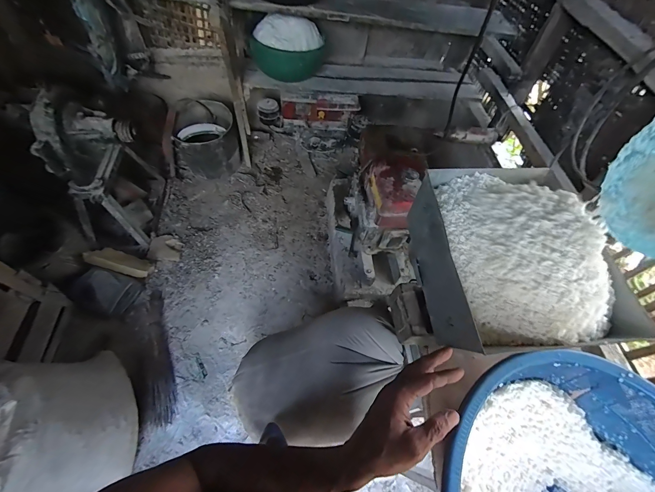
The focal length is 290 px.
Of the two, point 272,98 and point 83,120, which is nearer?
point 83,120

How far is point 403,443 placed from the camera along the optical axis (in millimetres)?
300

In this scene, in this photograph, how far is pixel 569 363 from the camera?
0.438m

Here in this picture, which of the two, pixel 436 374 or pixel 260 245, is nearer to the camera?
pixel 436 374

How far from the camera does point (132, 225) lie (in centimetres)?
148.7

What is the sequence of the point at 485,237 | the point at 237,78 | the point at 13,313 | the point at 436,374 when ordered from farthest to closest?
the point at 237,78 → the point at 13,313 → the point at 485,237 → the point at 436,374

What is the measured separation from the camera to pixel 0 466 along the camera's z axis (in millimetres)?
706

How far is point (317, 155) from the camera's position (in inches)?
81.18

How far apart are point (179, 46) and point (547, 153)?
2063 mm

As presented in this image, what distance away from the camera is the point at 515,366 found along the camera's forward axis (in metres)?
0.418

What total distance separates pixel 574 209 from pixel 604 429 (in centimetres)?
39.5

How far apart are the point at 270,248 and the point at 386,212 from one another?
0.832m

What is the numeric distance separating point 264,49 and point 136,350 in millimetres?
1565

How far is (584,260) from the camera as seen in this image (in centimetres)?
34.1

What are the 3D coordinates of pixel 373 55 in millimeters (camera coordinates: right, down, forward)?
(292, -1202, 1865)

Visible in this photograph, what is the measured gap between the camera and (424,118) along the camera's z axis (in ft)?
6.838

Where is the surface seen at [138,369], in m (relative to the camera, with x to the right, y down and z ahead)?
(-0.837, 0.543, 1.301)

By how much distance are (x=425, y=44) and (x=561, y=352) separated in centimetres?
203.6

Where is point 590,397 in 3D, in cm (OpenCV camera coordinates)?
(43.3, 24.9, 48.6)

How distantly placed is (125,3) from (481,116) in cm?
192.9

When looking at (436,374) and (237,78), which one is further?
(237,78)

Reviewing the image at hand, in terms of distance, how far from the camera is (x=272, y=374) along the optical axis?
3.216 feet

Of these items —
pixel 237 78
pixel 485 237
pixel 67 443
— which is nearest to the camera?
pixel 485 237
